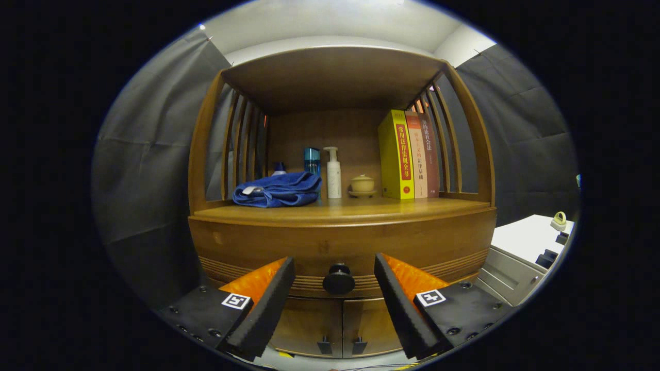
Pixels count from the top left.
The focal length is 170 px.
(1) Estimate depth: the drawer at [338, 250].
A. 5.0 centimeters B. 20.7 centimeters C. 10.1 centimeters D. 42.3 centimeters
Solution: B. 20.7 centimeters
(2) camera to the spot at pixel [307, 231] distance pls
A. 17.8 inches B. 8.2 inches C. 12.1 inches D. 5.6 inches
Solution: B. 8.2 inches
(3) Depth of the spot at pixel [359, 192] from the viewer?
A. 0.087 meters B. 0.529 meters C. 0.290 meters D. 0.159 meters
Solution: B. 0.529 meters
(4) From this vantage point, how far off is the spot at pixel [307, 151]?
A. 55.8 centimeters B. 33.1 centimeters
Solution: A. 55.8 centimeters
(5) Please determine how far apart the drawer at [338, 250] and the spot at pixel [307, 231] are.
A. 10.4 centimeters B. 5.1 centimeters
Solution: B. 5.1 centimeters
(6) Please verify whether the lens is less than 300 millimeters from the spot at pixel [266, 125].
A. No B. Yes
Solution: A. No
